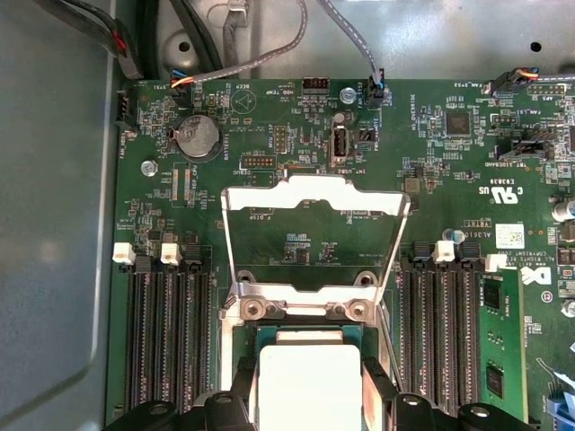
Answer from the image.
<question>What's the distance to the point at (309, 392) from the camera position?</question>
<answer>Maybe 0.140 metres.</answer>
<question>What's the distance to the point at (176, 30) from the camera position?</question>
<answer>Maybe 0.191 metres.</answer>
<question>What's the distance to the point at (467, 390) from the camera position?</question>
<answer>Maybe 0.154 metres.</answer>
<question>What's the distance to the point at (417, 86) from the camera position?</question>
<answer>Maybe 0.169 metres.</answer>
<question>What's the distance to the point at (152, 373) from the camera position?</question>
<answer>Maybe 0.159 metres.</answer>
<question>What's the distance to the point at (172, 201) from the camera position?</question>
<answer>Maybe 0.168 metres.</answer>
